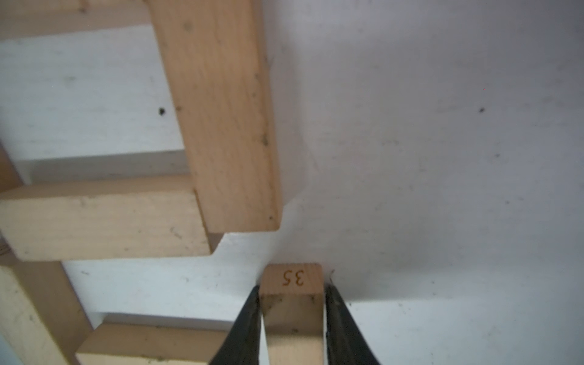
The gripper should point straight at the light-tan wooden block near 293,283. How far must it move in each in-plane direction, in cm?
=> Right 0.0 centimetres, up 1.9 centimetres.
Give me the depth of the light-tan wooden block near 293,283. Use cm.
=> Approx. 8.0 centimetres.
